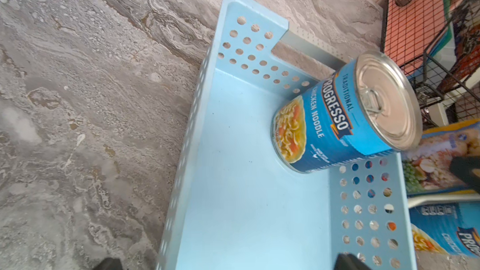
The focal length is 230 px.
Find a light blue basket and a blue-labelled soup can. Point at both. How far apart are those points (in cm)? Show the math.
Light blue basket: at (262, 224), depth ≈ 22.6 cm
Blue-labelled soup can: at (355, 116), depth ≈ 17.2 cm
Difference in the image plane ≈ 11.6 cm
Depth difference = 22.6 - 17.2 = 5.4 cm
Straight-line distance = sqrt(difference in the image plane^2 + depth difference^2) = sqrt(11.6^2 + 5.4^2) = 12.8 cm
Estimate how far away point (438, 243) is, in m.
0.251
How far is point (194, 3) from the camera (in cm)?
27.1
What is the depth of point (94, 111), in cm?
19.3
